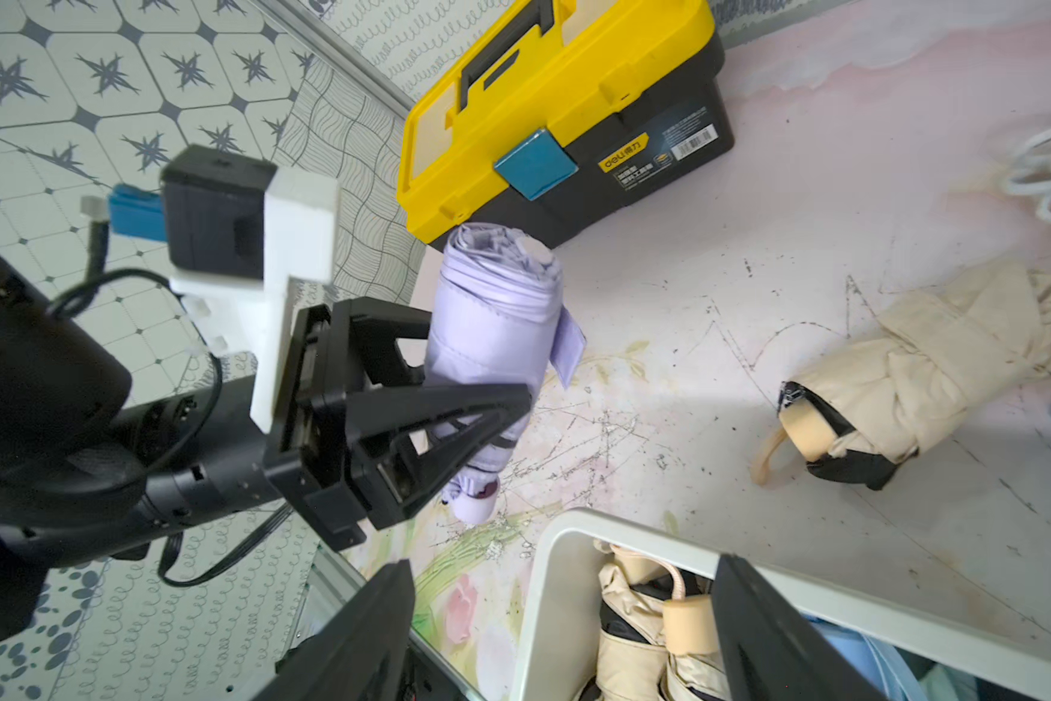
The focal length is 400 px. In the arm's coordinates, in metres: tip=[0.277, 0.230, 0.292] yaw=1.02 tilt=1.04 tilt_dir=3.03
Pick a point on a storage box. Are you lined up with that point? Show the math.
Storage box: at (561, 611)
Where the gripper would land if lowered straight down: (783, 563)
Gap right in the image ≈ -0.114 m
Gap up in the image ≈ -0.027 m
Image right, in the arm's axes = (cos(yaw), sin(yaw)) = (cos(1.02), sin(1.02)) = (0.523, 0.852)
Image up, in the arm's axes = (-sin(yaw), cos(yaw)) = (-0.852, 0.523)
Move = gap right * image right + gap up * image up = -0.114 * (0.523, 0.852) + (-0.027) * (-0.852, 0.523) = (-0.037, -0.111) m
New position = tip + move = (0.277, 0.230) + (-0.037, -0.111) = (0.240, 0.119) m
Distance to move = sqrt((-0.037)^2 + (-0.111)^2) = 0.117 m
Lined up (within 0.02 m)? 0.117 >= 0.02, so no
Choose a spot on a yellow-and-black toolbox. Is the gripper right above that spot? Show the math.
Yellow-and-black toolbox: at (573, 113)
Where the gripper would land if lowered straight down: (783, 563)
Gap right in the image ≈ -0.068 m
Gap up in the image ≈ 0.328 m
Image right, in the arm's axes = (cos(yaw), sin(yaw)) = (cos(1.02), sin(1.02)) = (0.523, 0.852)
Image up, in the arm's axes = (-sin(yaw), cos(yaw)) = (-0.852, 0.523)
Move = gap right * image right + gap up * image up = -0.068 * (0.523, 0.852) + 0.328 * (-0.852, 0.523) = (-0.315, 0.114) m
New position = tip + move = (0.277, 0.230) + (-0.315, 0.114) = (-0.038, 0.344) m
Distance to move = sqrt((-0.315)^2 + 0.114^2) = 0.335 m
Lined up (within 0.02 m)? 0.335 >= 0.02, so no
